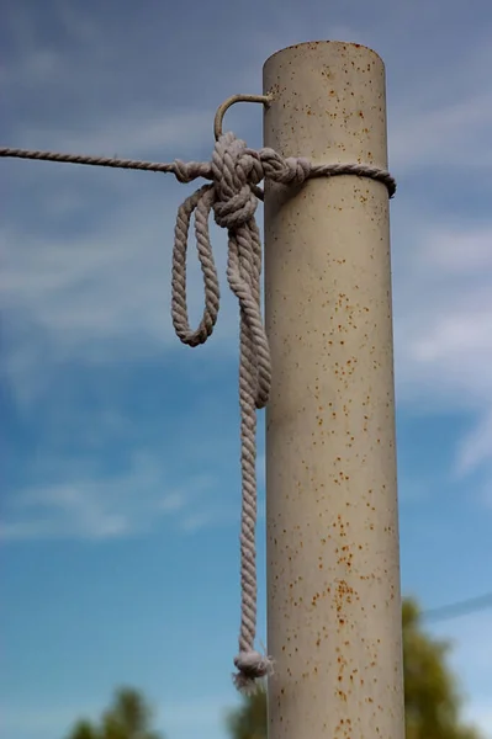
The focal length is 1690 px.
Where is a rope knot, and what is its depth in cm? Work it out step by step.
Position in the image: (234, 181)
Edges: (232, 133), (234, 229)
Apparent size = √((234 − 232)² + (229 − 133)²) = 96 px
Actual size ≈ 5.9 cm
Distance from the camera = focal length × actual size ÷ apparent size = 1690 × 5.9 ÷ 96 = 103.9 cm
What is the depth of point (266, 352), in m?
1.011
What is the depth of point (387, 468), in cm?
101.8
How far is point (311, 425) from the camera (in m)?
1.002
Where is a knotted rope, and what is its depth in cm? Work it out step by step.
Position in the image: (255, 345)
Edges: (231, 133), (246, 690)
Apparent size = √((246 − 231)² + (690 − 133)²) = 557 px
Actual size ≈ 34.1 cm
Distance from the camera = focal length × actual size ÷ apparent size = 1690 × 34.1 ÷ 557 = 103.5 cm
